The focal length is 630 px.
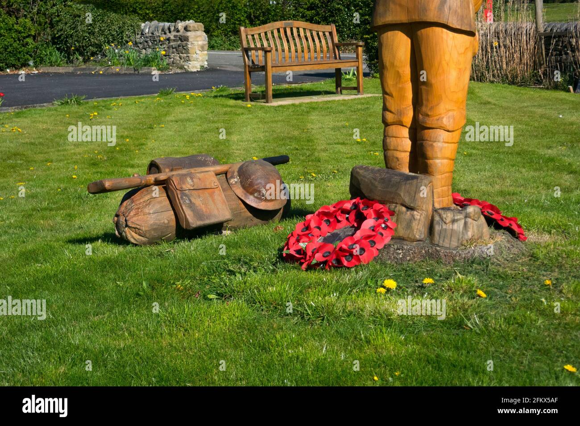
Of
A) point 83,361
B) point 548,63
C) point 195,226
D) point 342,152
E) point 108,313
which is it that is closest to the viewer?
point 83,361

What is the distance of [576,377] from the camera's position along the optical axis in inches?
109

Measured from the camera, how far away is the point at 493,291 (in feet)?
12.0

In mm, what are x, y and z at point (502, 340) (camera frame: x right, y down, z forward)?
(1058, 638, 3127)

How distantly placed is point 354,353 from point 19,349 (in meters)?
1.80

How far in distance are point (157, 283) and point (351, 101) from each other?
823cm

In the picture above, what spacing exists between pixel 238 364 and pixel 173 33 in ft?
56.8

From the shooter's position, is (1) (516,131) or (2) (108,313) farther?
(1) (516,131)

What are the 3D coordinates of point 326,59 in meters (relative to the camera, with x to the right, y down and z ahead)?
(0.72, -3.02, 12.33)

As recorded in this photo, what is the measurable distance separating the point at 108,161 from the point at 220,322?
5249 millimetres

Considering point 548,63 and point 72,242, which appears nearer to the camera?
point 72,242

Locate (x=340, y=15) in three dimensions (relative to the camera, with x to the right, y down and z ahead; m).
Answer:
(1.77, -6.90, 21.88)

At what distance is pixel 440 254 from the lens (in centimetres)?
401

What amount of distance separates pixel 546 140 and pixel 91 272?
21.2 feet

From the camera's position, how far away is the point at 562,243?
14.2 feet

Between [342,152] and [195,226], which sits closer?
[195,226]

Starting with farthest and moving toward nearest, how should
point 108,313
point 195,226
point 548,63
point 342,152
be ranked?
1. point 548,63
2. point 342,152
3. point 195,226
4. point 108,313

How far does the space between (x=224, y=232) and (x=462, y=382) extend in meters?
2.74

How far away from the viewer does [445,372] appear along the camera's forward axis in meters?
2.88

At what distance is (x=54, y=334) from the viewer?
3.53 m

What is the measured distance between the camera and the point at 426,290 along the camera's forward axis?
3.69 meters

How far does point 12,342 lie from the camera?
349cm

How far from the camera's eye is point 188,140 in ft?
29.7
